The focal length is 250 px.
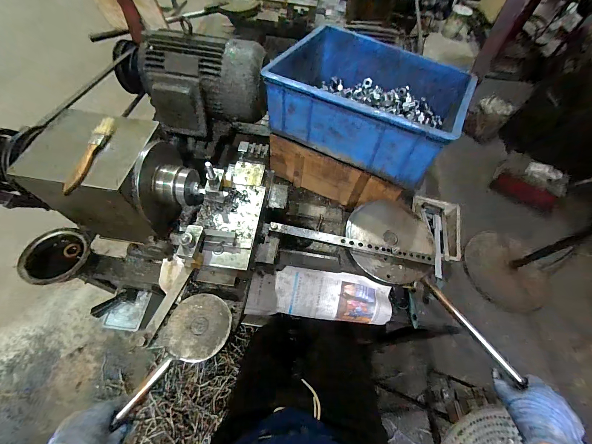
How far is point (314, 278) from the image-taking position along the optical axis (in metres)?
0.587

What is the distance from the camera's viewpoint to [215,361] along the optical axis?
1.053 m

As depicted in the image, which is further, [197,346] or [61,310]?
[61,310]

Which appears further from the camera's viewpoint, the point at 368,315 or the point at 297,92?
the point at 368,315

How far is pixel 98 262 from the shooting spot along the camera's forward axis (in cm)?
61.3

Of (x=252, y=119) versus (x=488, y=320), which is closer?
(x=252, y=119)

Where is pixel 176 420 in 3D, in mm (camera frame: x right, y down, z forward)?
(-474, 790, 1005)

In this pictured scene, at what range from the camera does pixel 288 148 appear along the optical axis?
65.2cm

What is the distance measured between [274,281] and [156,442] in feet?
3.131

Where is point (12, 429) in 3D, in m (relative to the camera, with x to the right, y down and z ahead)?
(-1.126, 0.825, 1.003)

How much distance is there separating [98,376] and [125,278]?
878 millimetres

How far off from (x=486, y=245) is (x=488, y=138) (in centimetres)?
100.8

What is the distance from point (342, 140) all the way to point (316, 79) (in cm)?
30.2

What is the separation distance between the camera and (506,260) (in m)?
1.439

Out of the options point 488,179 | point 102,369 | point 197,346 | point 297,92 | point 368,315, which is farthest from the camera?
point 488,179

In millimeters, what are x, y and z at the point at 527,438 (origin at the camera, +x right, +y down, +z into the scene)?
(348, 325, 379)

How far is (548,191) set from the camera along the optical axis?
5.393 ft

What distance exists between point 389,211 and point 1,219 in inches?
75.95

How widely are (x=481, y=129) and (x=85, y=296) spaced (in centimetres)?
289.4

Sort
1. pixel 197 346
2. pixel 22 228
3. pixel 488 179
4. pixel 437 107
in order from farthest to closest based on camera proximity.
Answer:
pixel 488 179
pixel 22 228
pixel 437 107
pixel 197 346

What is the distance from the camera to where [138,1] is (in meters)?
0.718

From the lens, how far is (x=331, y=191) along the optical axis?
0.721m

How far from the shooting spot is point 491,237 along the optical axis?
4.960ft
